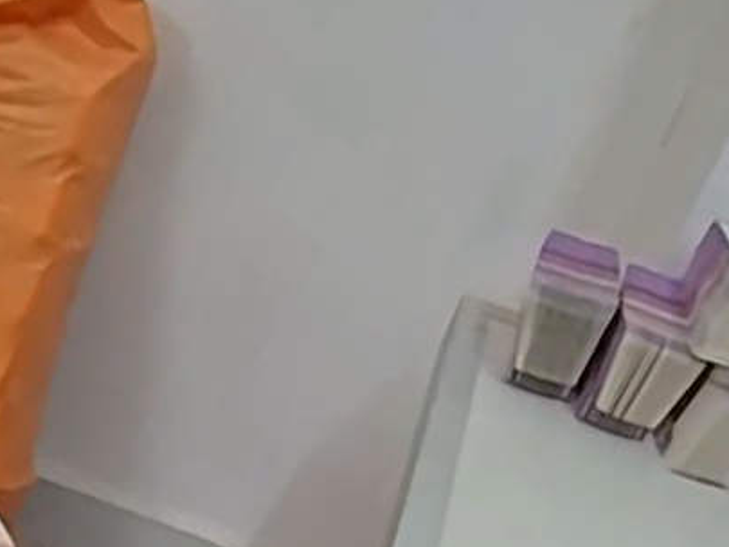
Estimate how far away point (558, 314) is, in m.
0.778
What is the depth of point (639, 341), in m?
0.769
